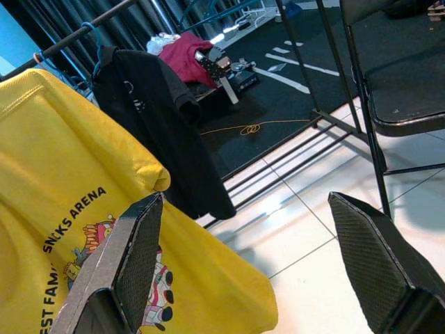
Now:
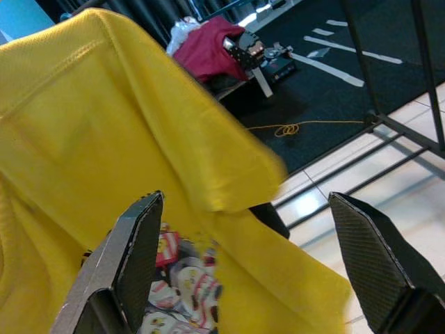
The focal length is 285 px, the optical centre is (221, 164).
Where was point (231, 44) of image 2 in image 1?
[201, 56]
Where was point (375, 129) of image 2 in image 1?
[317, 124]
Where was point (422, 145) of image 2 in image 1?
[347, 132]
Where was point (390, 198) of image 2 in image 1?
[327, 174]
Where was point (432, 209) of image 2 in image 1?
[355, 179]
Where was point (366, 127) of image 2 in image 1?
[310, 122]
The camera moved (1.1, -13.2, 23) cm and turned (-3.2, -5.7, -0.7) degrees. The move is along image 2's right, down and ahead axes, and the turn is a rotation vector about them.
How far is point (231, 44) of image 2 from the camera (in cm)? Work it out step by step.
Match in image 1: (201, 56)
Lens distortion: small
Corrected for the turn = (201, 56) rotated by (3.2, 5.7, 0.7) degrees = (231, 38)
Disparity in y = 38 - 44 = -6 px, too small to triangulate
Depth by eye ≈ 143.8 cm
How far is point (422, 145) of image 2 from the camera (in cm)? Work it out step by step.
Match in image 1: (347, 132)
Lens distortion: small
Corrected for the turn = (347, 132) rotated by (3.2, 5.7, 0.7) degrees = (384, 115)
Disparity in x = 384 - 422 = -38 px
Pixels from centre = 384 - 221 = 163 px
Depth = (focal length · move right - pixels from centre · move ahead) / disparity = (285 · 1.1 - 163 · 23) / (-38) = (313.5 - 3749) / (-38) = -3435.5 / (-38) = 90.4 cm
